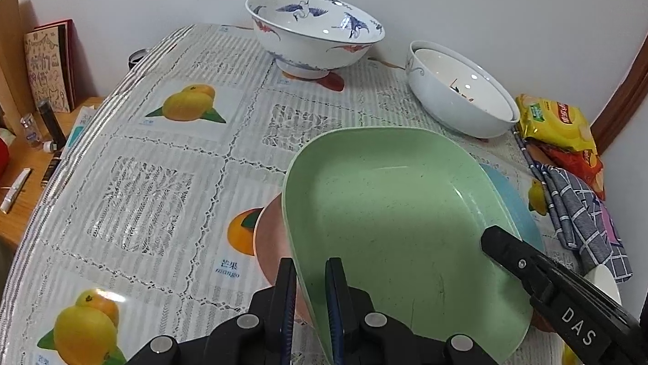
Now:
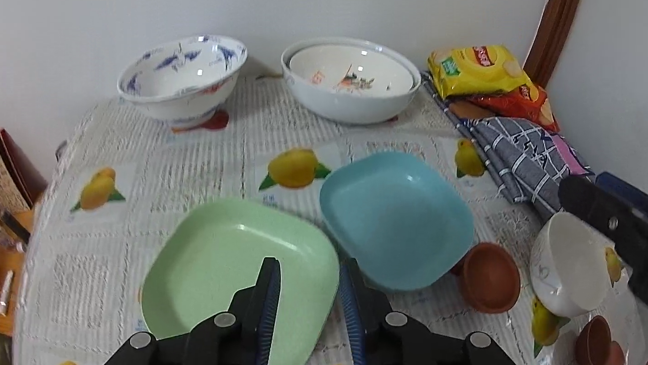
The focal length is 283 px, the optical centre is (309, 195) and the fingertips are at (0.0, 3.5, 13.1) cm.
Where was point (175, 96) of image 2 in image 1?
[313, 36]
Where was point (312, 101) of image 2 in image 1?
[433, 96]
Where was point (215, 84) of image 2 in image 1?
[361, 45]
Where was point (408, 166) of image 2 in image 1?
[501, 184]
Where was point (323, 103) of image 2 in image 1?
[441, 101]
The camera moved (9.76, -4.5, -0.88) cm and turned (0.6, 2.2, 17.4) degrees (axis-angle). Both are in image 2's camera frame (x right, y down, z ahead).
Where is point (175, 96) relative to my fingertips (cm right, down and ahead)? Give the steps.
Same point in image 1: (313, 36)
Lens distortion: too large to triangulate
Estimated depth: about 26.3 cm
Right of the camera: about -14.3 cm
Down from the camera: about -10.6 cm
From the fingertips = (right, down, depth) - fingertips = (-14.3, -10.6, 26.3) - (0.0, 3.5, 13.1) = (-14.3, -14.1, 13.2) cm
Between the fingers? no
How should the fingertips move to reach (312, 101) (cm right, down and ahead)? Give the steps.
Same point in image 1: (433, 96)
Lens distortion: too large to triangulate
Estimated depth: about 32.4 cm
Right of the camera: about 0.4 cm
Down from the camera: about -11.2 cm
From the fingertips = (right, down, depth) - fingertips = (0.4, -11.2, 32.4) - (0.0, 3.5, 13.1) = (0.4, -14.7, 19.3) cm
Between the fingers? no
